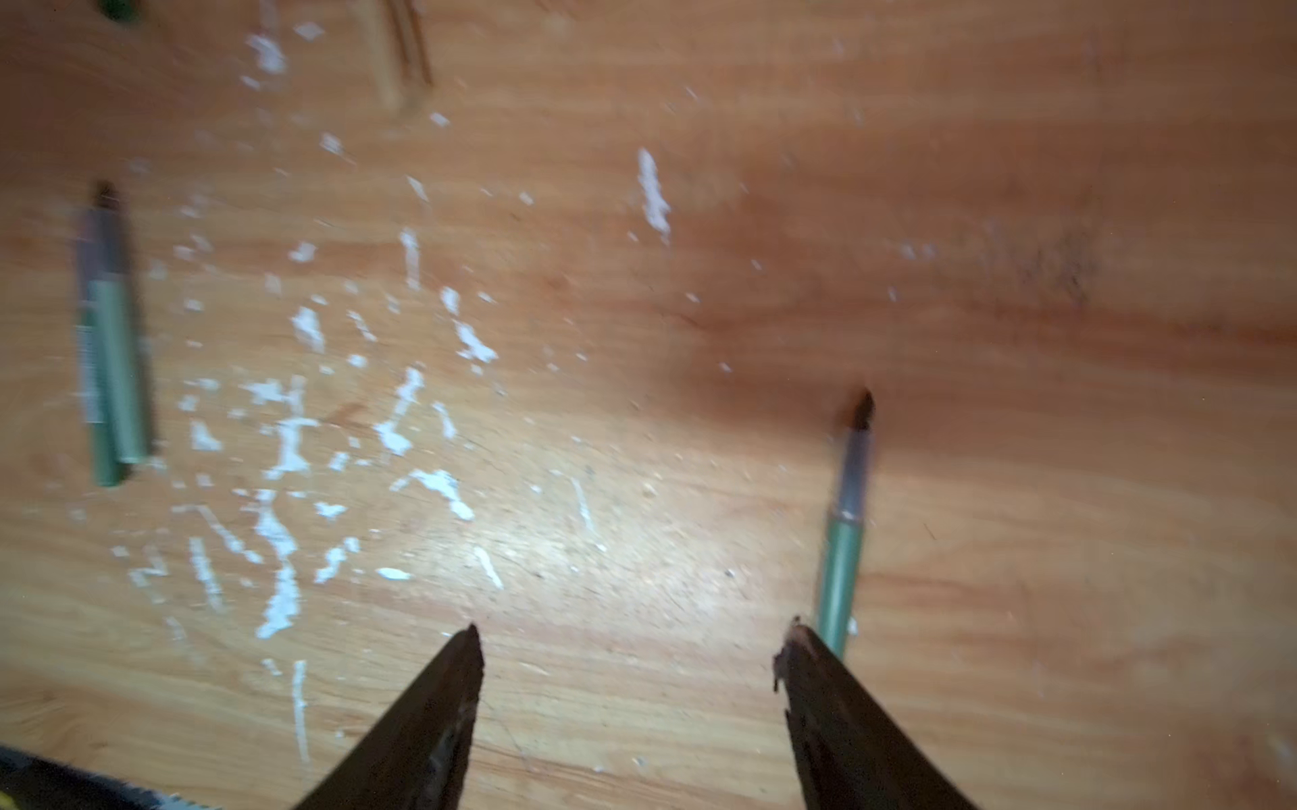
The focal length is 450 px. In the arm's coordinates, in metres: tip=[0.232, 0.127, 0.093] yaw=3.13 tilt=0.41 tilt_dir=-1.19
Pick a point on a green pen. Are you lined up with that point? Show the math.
Green pen: at (110, 293)
Where the gripper would land: (673, 512)
Gap right in the image ≈ -0.262 m
Gap up in the image ≈ 0.083 m
Image right, in the arm's axes = (cos(yaw), sin(yaw)) = (cos(3.13), sin(3.13)) = (-1.000, 0.012)
Image up, in the arm's axes = (-sin(yaw), cos(yaw)) = (-0.012, -1.000)
Move = gap right * image right + gap up * image up = -0.262 * (-1.000, 0.012) + 0.083 * (-0.012, -1.000) = (0.261, -0.086) m
New position = tip + move = (0.232, 0.127) + (0.261, -0.086) = (0.493, 0.041) m
Length of the move = sqrt(0.261^2 + (-0.086)^2) = 0.275 m
Lined up (within 0.02 m)? 0.275 >= 0.02, so no
